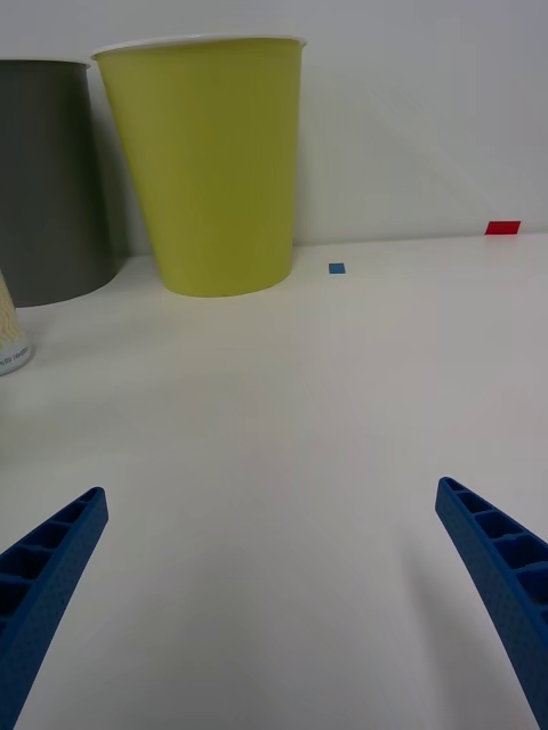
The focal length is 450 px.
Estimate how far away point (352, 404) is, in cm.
30.5
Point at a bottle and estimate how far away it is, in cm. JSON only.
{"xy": [19, 350], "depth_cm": 37.4}
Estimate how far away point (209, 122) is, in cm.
38.8
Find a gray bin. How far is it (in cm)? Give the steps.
Position in the image: (54, 229)
Edge pixels: (28, 61), (61, 300)
Span in the image = √((61 − 28)² + (300 − 61)²) = 241 px
True span ≈ 22.8 cm
Distance = focal length × true span ÷ span in the image = 450 × 22.8 ÷ 241 = 42.6 cm
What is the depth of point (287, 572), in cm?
20.1
